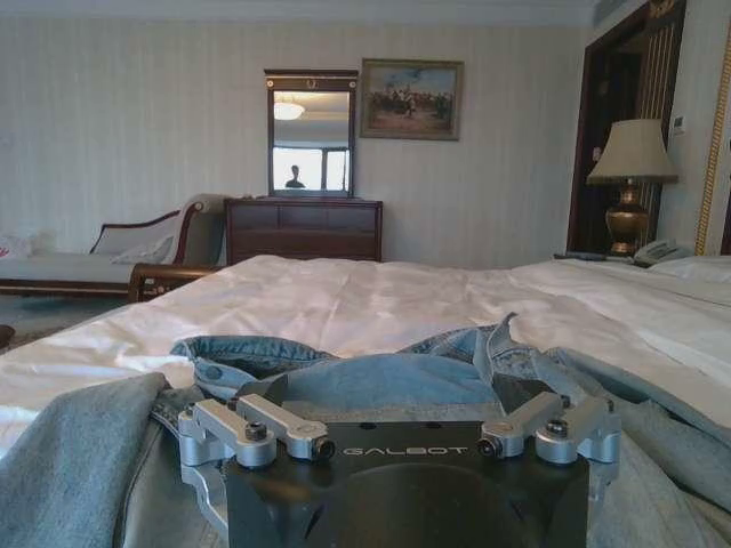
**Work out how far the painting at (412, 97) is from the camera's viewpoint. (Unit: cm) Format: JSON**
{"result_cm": 360.2}

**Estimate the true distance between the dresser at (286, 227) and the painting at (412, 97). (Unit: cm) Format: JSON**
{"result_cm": 147.2}

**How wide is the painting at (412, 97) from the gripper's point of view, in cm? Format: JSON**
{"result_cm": 77.8}

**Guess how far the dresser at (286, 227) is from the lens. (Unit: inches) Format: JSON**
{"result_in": 130.4}

